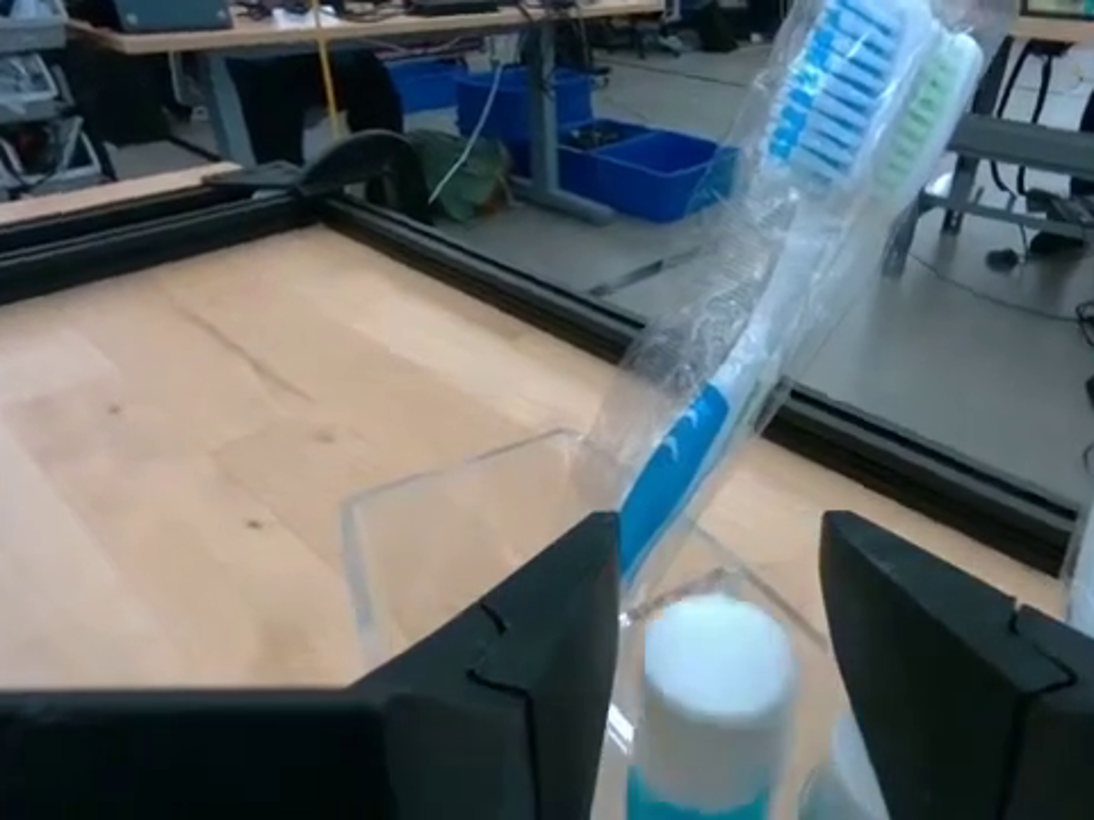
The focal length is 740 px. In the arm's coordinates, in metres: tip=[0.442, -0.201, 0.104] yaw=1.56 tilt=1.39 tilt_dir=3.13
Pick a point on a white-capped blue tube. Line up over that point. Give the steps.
White-capped blue tube: at (714, 707)
Where the gripper would land: below the image
Gap right in the image ~ -0.002 m
Gap up in the image ~ -0.026 m, after correcting for the viewing angle (in raw pixels, the point is above the landing spot)
Image right, in the arm's axes = (cos(yaw), sin(yaw)) = (cos(1.56), sin(1.56)) = (0.011, 1.000)
Image up, in the arm's axes = (-sin(yaw), cos(yaw)) = (-1.000, 0.011)
Move = gap right * image right + gap up * image up = -0.002 * (0.011, 1.000) + (-0.026) * (-1.000, 0.011) = (0.026, -0.002) m
Target = tip + move = (0.442, -0.201) + (0.026, -0.002) = (0.468, -0.203) m
Distance to move = sqrt(0.026**2 + (-0.002)**2) = 0.026 m
Lined up already (within 0.02 m)? 0.026 >= 0.02, so no
